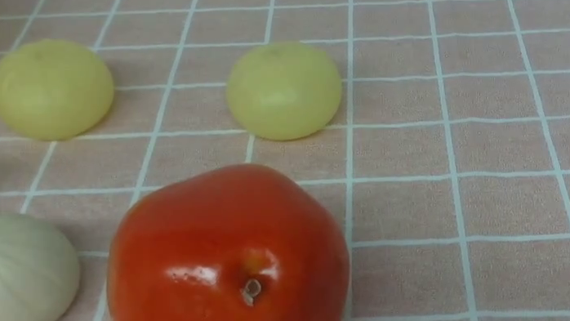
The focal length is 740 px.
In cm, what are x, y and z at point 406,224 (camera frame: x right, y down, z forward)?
(5.2, 2.8, 31.7)

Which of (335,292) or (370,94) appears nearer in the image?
(335,292)

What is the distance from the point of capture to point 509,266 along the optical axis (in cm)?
29.2

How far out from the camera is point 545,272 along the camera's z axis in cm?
28.7

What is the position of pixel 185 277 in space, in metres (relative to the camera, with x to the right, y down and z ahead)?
(-0.029, 0.035, 0.223)

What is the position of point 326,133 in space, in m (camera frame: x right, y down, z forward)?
(0.020, -0.013, 0.371)

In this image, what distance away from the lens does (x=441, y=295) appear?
285 mm

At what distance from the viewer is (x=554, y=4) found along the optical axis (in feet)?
1.44

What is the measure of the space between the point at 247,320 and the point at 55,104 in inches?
7.63

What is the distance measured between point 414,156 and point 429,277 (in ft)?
0.25

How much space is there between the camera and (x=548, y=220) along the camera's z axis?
1.010ft

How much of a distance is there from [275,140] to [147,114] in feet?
0.25

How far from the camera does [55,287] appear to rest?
0.29 meters

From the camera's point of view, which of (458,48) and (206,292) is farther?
(458,48)

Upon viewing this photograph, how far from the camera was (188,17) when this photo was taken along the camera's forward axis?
471 millimetres

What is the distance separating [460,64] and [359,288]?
16.6 centimetres

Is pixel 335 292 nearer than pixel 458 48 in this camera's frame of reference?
Yes

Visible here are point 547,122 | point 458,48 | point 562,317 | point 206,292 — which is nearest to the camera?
point 206,292

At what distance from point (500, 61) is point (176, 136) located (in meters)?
0.18

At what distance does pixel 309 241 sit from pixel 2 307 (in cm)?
12.2

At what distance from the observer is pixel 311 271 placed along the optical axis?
228mm

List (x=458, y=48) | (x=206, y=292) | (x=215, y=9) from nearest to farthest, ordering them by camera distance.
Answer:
(x=206, y=292), (x=458, y=48), (x=215, y=9)

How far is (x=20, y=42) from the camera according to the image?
0.47 metres
